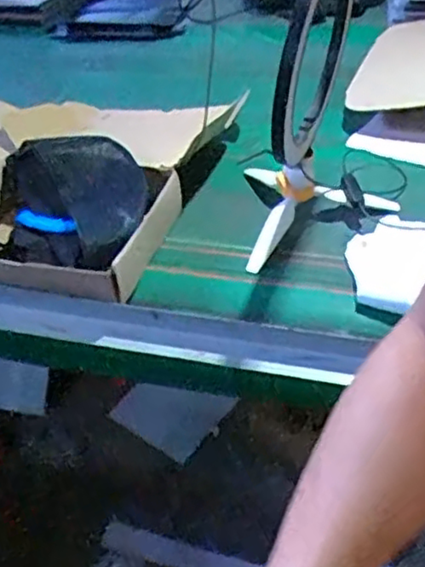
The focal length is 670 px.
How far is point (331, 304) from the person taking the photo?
2.572ft

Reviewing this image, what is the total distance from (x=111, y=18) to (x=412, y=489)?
128.2 centimetres

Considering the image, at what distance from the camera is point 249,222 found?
1.026m

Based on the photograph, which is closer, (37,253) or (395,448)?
(395,448)

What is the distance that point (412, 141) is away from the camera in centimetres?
101.8

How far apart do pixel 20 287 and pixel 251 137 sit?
46.5cm

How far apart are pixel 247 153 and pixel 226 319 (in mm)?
362

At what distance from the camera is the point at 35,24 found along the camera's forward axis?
1.457 m

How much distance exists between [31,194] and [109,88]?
0.614m

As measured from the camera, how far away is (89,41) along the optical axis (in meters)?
1.399

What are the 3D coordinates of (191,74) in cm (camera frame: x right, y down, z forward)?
(-5.0, -48.8, 154.9)

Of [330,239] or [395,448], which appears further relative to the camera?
[330,239]

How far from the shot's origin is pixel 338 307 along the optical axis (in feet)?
2.557

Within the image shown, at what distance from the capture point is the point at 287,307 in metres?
0.790

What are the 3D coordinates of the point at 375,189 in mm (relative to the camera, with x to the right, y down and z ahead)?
(225, -130, 928)

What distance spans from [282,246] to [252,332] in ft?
0.468

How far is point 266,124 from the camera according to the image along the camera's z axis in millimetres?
1083

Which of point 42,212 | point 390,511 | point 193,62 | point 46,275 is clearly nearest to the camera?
point 390,511

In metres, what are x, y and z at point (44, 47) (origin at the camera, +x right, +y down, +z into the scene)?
(-0.359, -0.505, 1.410)

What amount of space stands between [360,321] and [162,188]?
30.3cm

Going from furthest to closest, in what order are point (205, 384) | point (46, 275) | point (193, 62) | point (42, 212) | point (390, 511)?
point (193, 62) → point (205, 384) → point (42, 212) → point (46, 275) → point (390, 511)

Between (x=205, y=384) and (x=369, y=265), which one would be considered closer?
(x=369, y=265)

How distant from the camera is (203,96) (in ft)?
5.293
